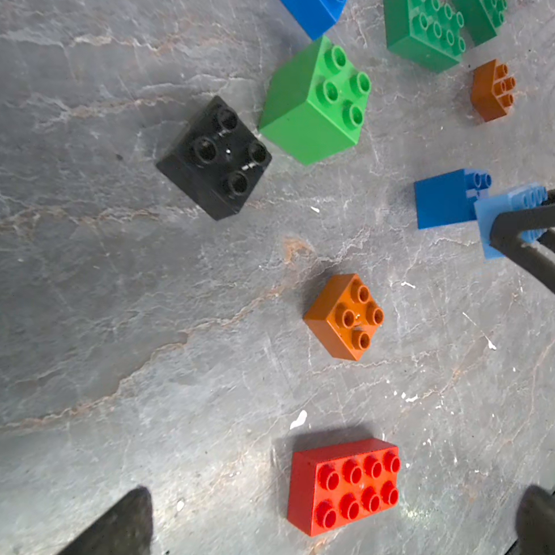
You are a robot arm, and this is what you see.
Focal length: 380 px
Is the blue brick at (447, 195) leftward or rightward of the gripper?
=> right
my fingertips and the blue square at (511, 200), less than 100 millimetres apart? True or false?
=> False.
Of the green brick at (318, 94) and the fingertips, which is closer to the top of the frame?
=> The green brick at (318, 94).
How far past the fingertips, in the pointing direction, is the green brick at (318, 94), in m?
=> 0.112
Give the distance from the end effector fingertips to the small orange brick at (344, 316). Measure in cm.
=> 10.6
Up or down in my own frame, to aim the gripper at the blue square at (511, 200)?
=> up
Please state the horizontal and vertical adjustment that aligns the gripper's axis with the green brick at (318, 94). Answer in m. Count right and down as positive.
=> -0.005, -0.084
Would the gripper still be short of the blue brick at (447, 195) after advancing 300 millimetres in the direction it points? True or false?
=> False.
